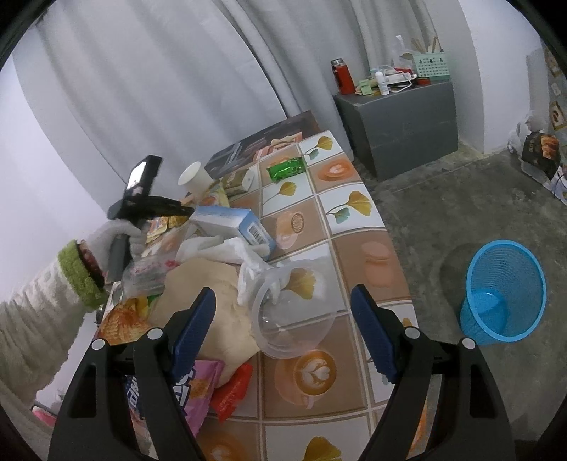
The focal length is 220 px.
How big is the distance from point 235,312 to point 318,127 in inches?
26.01

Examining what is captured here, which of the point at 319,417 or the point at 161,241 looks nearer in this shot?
the point at 319,417

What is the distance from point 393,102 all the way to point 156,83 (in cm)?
113.2

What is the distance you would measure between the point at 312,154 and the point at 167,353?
42.5 centimetres

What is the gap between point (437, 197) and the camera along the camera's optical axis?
0.748m

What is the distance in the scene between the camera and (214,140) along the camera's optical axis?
1060 millimetres

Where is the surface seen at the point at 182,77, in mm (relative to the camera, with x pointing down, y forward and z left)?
(-780, 795, 493)

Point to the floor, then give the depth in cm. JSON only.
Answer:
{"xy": [442, 220], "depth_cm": 67.7}

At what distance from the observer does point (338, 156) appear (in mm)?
384

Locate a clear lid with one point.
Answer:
[290,319]

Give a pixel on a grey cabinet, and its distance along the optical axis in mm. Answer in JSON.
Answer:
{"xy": [400, 123], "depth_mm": 747}

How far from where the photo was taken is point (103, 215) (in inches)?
38.58

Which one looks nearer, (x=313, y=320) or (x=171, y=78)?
(x=313, y=320)

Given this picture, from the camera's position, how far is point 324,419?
131 millimetres

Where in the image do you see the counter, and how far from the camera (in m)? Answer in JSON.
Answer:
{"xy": [354, 226], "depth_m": 0.262}

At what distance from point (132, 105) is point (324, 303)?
1318mm

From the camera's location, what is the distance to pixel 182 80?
0.805 m

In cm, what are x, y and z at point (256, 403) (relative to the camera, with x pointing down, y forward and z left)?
(16.3, 16.3, 2.4)

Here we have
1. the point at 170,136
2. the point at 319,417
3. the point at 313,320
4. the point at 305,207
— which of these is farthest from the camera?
the point at 170,136

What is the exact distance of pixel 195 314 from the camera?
0.090m

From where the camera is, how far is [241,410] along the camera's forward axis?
6.41 inches

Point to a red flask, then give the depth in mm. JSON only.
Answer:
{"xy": [343, 76], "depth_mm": 804}
